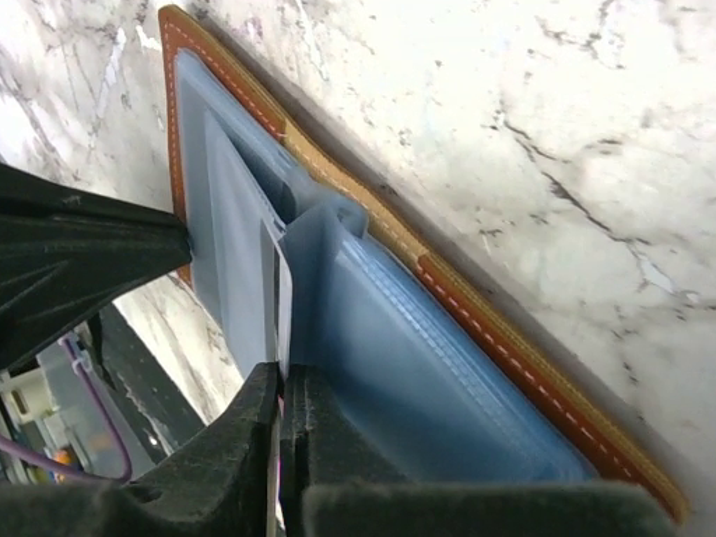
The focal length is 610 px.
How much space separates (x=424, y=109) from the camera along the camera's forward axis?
0.109 meters

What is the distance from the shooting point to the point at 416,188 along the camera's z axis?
117 mm

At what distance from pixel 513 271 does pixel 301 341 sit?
0.176 feet

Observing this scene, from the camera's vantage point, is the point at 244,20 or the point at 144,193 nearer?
the point at 244,20

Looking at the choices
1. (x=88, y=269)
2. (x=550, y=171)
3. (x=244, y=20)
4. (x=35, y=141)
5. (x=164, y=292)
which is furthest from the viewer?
(x=35, y=141)

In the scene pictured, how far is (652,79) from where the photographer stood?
0.078 metres

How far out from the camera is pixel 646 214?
0.084 m

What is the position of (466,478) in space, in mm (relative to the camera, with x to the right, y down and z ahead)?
(19, 37, 107)

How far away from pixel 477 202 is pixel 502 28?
28mm

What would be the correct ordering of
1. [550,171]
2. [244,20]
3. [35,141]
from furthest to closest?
1. [35,141]
2. [244,20]
3. [550,171]

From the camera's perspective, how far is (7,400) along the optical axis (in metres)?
2.382

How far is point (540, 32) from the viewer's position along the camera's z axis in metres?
0.088

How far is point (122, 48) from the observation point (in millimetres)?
207

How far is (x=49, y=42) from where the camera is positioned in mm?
274

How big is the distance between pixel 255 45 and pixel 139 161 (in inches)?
4.32

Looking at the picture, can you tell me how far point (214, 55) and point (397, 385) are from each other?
0.094m

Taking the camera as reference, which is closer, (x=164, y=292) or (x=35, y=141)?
(x=164, y=292)

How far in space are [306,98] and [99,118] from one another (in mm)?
155

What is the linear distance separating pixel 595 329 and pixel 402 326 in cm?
3.3

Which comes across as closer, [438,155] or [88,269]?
[438,155]

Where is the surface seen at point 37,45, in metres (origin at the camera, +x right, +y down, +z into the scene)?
(-0.158, -0.110, 0.292)

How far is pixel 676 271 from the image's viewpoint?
0.276 feet

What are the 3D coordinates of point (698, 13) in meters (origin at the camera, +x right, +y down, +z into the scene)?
(0.038, -0.029, 0.072)
